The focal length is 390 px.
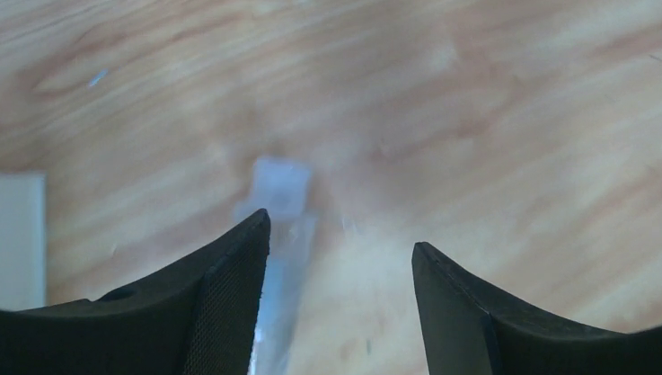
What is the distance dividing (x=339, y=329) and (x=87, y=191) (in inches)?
6.04

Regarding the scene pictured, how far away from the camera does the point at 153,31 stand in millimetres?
191

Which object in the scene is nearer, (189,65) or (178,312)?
(178,312)

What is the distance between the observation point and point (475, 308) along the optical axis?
0.081m

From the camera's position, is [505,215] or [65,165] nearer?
[65,165]

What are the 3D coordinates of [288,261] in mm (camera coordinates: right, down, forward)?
(-23, 41, 216)

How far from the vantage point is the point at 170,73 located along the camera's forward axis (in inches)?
7.65

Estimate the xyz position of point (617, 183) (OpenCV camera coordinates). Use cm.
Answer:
(19.0, -0.2, 25.0)

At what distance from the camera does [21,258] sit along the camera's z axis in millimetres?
191

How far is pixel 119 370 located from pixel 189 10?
183mm

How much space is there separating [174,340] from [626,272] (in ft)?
0.997

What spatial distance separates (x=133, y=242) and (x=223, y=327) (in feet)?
0.420

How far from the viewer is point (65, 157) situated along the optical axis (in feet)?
0.625

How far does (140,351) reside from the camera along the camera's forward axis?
0.187ft

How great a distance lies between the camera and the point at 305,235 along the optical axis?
216 millimetres

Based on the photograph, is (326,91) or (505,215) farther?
(505,215)

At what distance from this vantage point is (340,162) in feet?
0.705

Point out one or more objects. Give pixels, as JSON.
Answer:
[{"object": "small clear plastic bottle", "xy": [281, 214]}]
